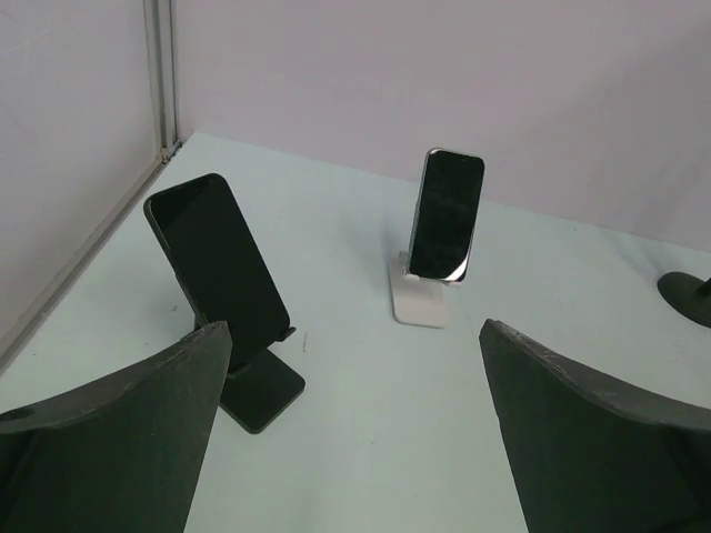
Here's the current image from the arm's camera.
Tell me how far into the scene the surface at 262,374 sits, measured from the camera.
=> 41.1 centimetres
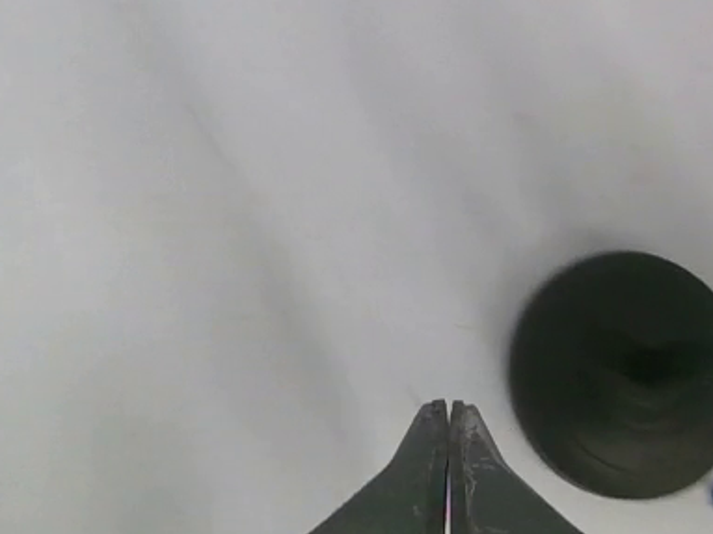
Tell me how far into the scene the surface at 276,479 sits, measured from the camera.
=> 30.3 centimetres
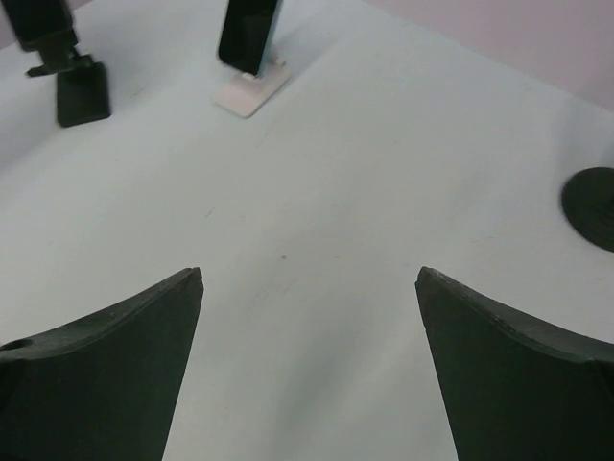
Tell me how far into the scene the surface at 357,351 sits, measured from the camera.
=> 35.6 centimetres
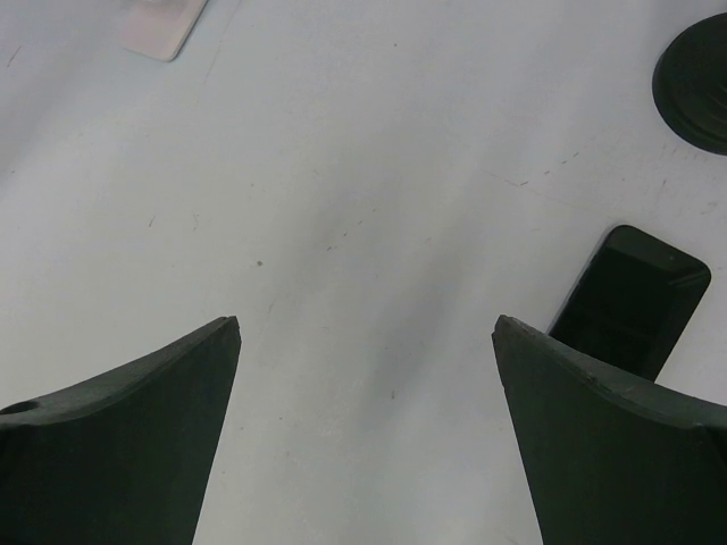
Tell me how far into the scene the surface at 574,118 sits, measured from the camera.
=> 33.8 centimetres
